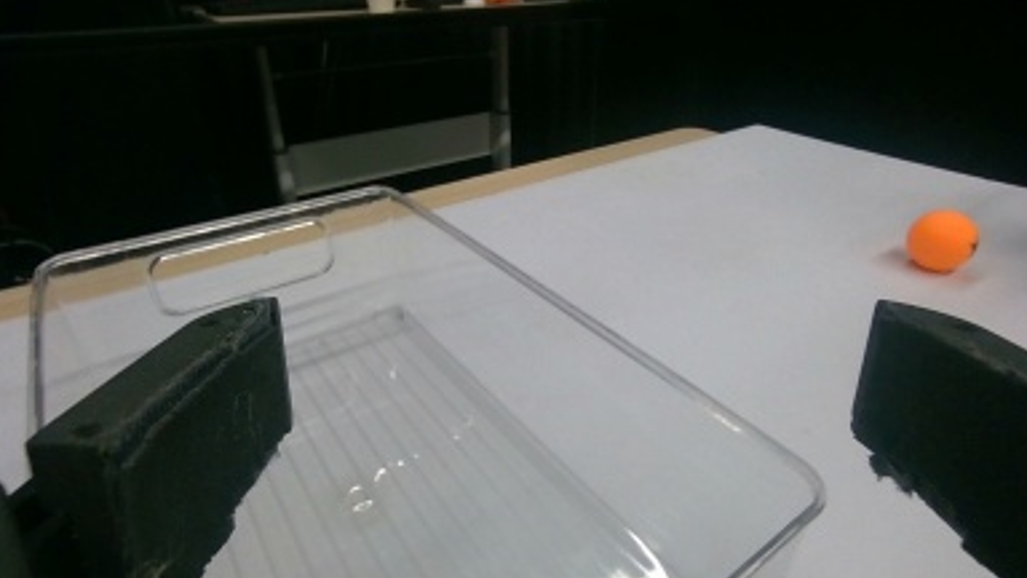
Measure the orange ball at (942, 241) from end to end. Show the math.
Real span ≈ 4.1 cm
Opposite edges: (942, 210), (942, 271)
Span in the image = 271 - 210 = 61 px
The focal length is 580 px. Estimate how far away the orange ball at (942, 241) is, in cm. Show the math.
Distance from the camera = focal length · real span / span in the image = 580 · 4.1 / 61 = 39.0 cm
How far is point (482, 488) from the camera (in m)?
0.24
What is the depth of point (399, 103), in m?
1.87
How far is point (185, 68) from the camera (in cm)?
120.6
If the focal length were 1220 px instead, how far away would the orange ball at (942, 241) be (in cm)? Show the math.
Distance from the camera = focal length · real span / span in the image = 1220 · 4.1 / 61 = 82.0 cm
